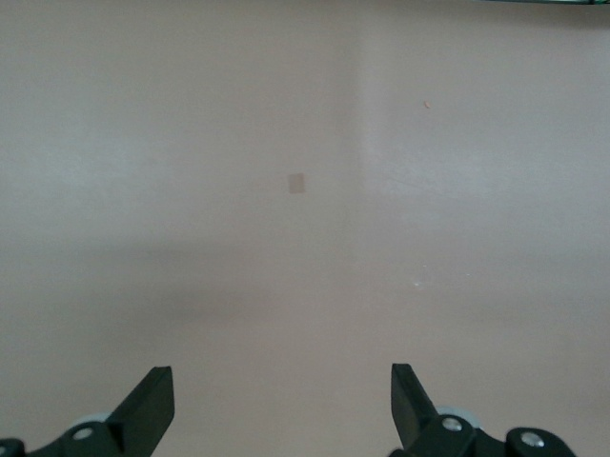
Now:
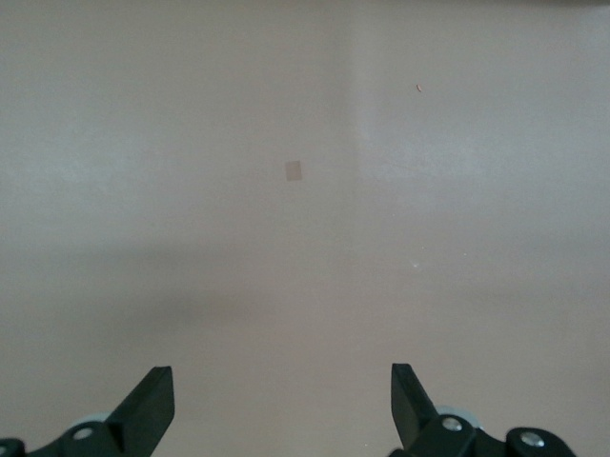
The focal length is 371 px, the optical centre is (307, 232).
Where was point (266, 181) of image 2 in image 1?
[268, 192]
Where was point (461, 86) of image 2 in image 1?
[470, 104]
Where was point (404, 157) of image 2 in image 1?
[409, 174]
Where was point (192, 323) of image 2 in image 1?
[187, 333]
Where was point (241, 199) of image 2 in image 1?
[242, 210]
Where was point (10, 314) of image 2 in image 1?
[3, 317]
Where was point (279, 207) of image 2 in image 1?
[281, 219]
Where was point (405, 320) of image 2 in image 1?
[404, 339]
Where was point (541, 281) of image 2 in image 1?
[545, 304]
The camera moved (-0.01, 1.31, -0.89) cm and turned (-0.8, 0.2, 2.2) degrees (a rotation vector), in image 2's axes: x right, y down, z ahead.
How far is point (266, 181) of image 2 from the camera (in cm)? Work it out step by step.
In image 1: (268, 192)
Lens distortion: small
With the camera's turn undone = (268, 192) rotated by (0.8, -0.2, -2.2) degrees = (265, 188)
Parallax in y = 188 − 181 = 7 px, too small to triangulate
Estimated depth ≈ 57.3 cm
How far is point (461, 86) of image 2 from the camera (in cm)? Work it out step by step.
In image 1: (470, 104)
Lens distortion: small
With the camera's turn undone = (470, 104) rotated by (0.8, -0.2, -2.2) degrees = (464, 92)
Parallax in y = 92 − 86 = 6 px, too small to triangulate
Estimated depth ≈ 56.3 cm
